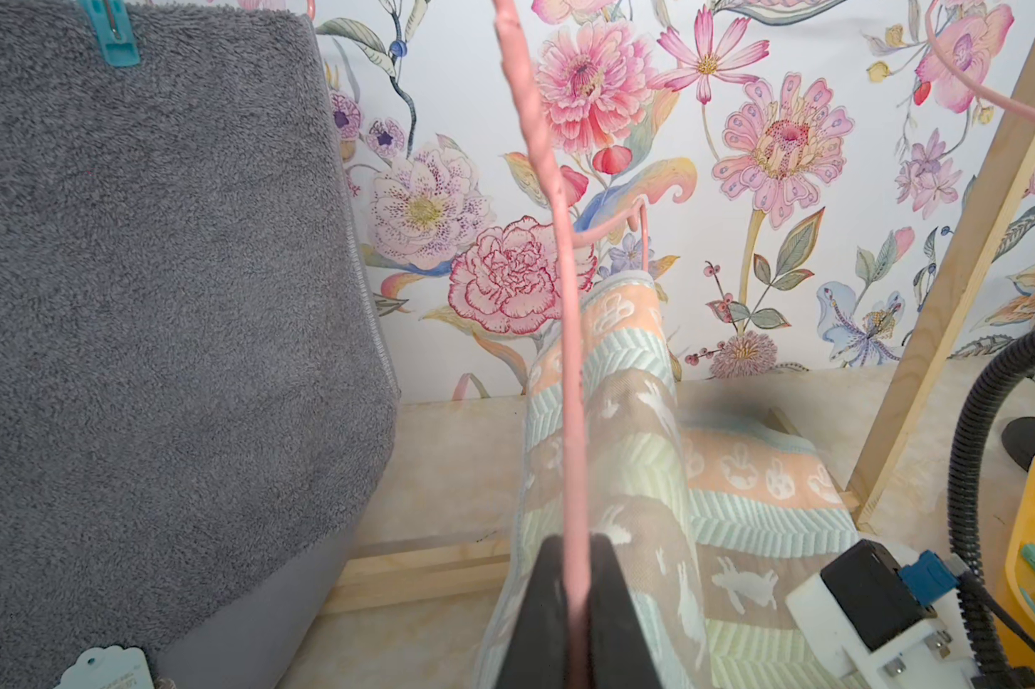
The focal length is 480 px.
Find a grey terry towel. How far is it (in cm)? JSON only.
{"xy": [151, 383], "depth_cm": 26.1}
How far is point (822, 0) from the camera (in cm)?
44.4
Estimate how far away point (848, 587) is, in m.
0.191
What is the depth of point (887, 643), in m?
0.178
